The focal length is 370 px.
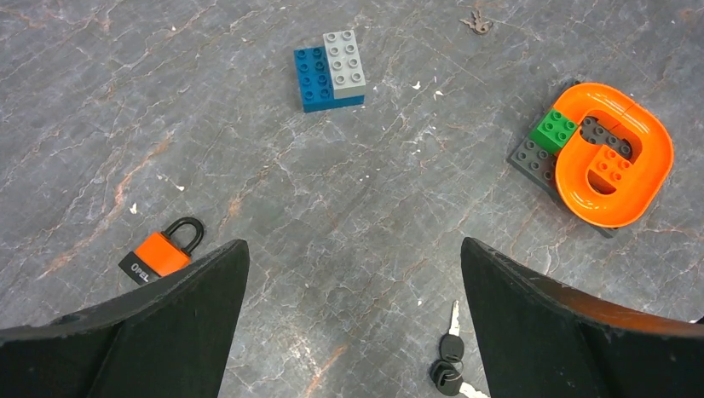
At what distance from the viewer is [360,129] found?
1.268 feet

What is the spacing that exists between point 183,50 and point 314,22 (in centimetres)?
14.7

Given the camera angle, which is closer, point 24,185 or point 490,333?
point 490,333

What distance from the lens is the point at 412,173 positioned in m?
0.376

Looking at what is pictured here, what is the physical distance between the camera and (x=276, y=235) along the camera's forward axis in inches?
13.99

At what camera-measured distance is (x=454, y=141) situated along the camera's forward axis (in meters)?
0.386

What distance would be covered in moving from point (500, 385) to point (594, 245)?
32.4cm

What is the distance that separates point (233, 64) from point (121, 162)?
0.152 metres

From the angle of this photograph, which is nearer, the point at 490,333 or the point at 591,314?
the point at 591,314

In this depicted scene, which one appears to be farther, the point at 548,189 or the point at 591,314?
the point at 548,189

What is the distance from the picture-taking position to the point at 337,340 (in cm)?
33.3

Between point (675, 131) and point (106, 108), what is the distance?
0.614 meters

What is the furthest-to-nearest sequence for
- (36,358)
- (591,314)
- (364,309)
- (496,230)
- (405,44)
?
(405,44) > (496,230) > (364,309) > (591,314) > (36,358)

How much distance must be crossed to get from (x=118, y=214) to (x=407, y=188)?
28.3 centimetres

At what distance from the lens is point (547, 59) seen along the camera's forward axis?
1.366ft

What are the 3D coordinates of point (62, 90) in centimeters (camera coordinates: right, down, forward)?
(-30.2, -11.3, 38.7)

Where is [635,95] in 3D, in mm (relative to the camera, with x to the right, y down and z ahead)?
(321, -117, 408)

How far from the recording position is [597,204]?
0.346m

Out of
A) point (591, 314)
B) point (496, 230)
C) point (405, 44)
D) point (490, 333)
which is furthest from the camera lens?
point (405, 44)

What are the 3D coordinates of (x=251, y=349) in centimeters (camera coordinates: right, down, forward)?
(-9.0, 13.5, 32.9)

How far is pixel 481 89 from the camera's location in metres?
0.403

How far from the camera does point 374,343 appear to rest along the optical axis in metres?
0.334

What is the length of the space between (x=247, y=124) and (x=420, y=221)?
20.3 centimetres
